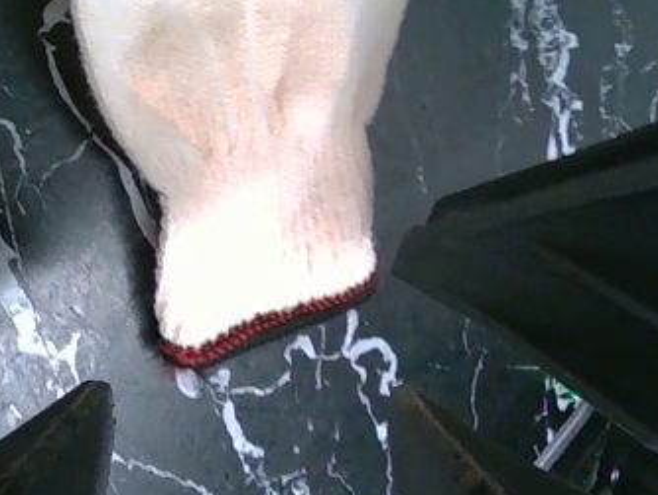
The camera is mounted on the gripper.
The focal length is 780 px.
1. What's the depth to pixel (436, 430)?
4.5 in
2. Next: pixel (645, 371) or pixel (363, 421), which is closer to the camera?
Pixel (645, 371)
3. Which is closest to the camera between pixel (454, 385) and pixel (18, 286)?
Pixel (18, 286)
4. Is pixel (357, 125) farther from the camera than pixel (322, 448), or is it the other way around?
Pixel (322, 448)
